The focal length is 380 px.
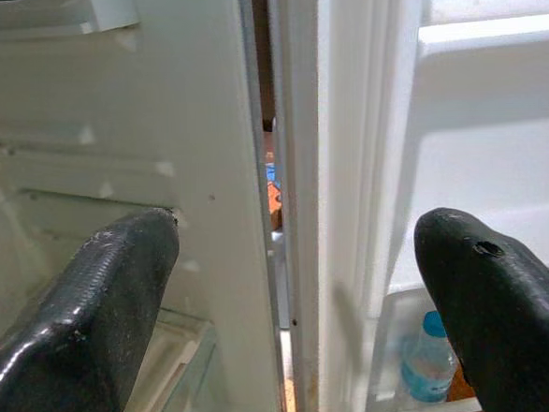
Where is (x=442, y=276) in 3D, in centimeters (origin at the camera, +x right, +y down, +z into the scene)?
(3.9, 1.7, 8.9)

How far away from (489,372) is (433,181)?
0.967ft

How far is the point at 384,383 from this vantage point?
473 millimetres

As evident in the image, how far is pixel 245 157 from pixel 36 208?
0.968ft

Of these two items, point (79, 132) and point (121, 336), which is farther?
point (79, 132)

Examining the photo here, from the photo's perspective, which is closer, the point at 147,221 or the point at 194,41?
the point at 147,221

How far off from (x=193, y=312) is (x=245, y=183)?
0.216 meters

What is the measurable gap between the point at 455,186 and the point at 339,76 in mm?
167

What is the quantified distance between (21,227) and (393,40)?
49.7cm

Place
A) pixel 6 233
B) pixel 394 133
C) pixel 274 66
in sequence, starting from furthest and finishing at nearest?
pixel 6 233, pixel 274 66, pixel 394 133

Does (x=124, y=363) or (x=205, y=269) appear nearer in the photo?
(x=124, y=363)

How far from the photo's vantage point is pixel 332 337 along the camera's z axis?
0.425 meters

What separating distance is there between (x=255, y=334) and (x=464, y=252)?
431 millimetres

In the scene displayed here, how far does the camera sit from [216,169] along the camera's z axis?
0.353m

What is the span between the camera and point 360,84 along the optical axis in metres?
0.239

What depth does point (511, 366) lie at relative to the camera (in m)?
0.067

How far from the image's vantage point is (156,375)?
406 mm

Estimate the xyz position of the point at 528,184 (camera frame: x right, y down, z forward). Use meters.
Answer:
(0.241, -0.020, 0.359)

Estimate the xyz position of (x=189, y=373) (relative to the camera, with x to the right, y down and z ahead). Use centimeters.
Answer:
(-9.9, 19.5, 43.8)

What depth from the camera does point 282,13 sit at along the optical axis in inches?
10.28

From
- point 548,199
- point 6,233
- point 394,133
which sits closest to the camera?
point 394,133

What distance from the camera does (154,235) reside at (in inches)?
3.39

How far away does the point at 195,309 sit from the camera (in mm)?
477
